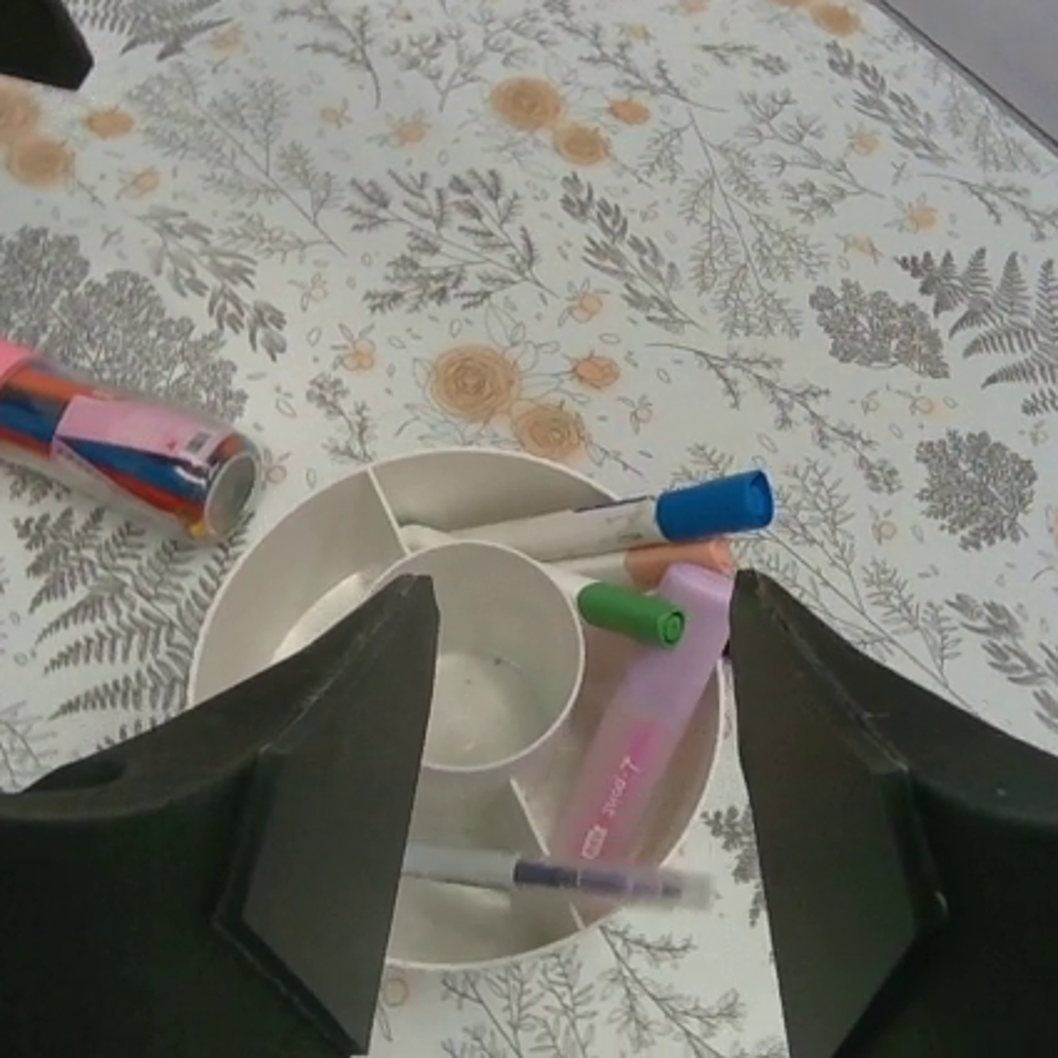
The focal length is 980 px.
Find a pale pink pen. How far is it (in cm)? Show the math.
Pixel: (648, 760)
Edge pixels: (613, 702), (684, 732)
Size in pixels = √((684 - 613)² + (732 - 702)²) = 77 px
Real size ≈ 2.2 cm
Distance from the camera = focal length · real size / size in pixels = 980 · 2.2 / 77 = 28.0 cm
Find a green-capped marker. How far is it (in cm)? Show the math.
Pixel: (633, 611)
Edge pixels: (578, 594), (683, 632)
Size in pixels = √((683 - 578)² + (632 - 594)²) = 112 px
Real size ≈ 3.1 cm
Distance from the camera = focal length · real size / size in pixels = 980 · 3.1 / 112 = 27.1 cm
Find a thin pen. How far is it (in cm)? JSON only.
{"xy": [541, 877], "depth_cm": 24.3}
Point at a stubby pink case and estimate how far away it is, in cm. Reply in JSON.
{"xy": [90, 424], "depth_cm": 35.4}
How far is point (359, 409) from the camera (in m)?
0.420
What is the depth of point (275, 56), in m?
0.518
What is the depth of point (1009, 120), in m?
0.567
